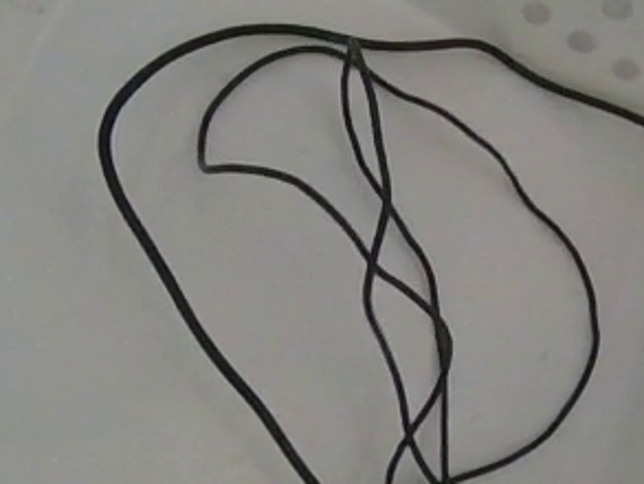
Work out how far the surface at (300, 58) is from the camera's viewpoint. Answer in mm.
=> 228 mm
Does the surface at (42, 344) sit beyond the 100 mm mark from the camera? Return a boolean.
=> true
What's the camera's distance to the surface at (304, 170) (mm)?
=> 219 mm
Need depth of the surface at (330, 478) from the camera. Answer in mm.
=> 199 mm
How far from the camera would you say the surface at (306, 359) is (mm)?
=> 206 mm
I want to know how far the surface at (20, 262) is from the camera. Answer in mm.
=> 193 mm
What is the direct line distance between the surface at (306, 359) and the surface at (139, 262) (mm)?
=> 45 mm
